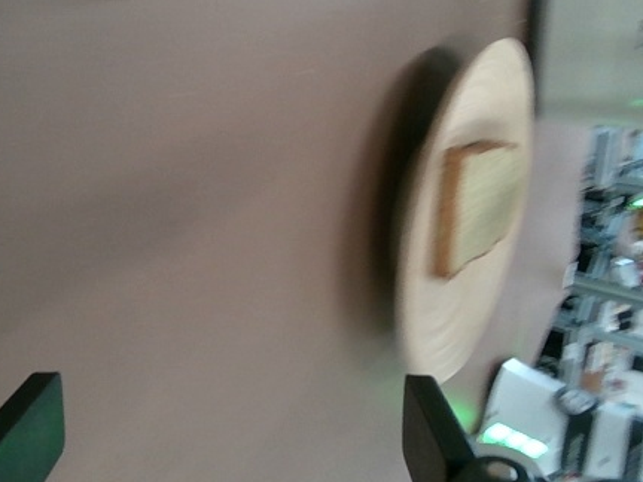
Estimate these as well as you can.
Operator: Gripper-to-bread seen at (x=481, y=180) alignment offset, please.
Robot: Shift 7.6 inches to the right and 1.6 inches up.
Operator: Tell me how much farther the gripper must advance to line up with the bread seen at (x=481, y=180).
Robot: 13.4 inches forward.
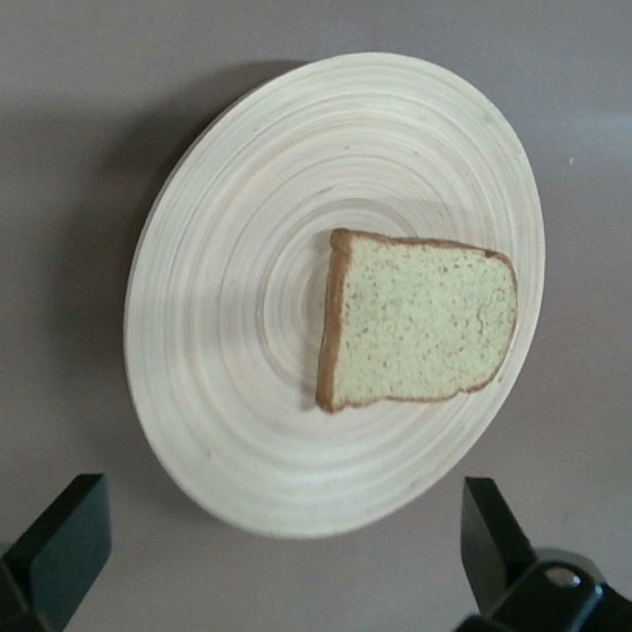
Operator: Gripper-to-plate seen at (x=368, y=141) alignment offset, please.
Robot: Shift 1.4 inches to the right and 5.1 inches up.
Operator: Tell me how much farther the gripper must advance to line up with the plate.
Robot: 8.0 inches forward.
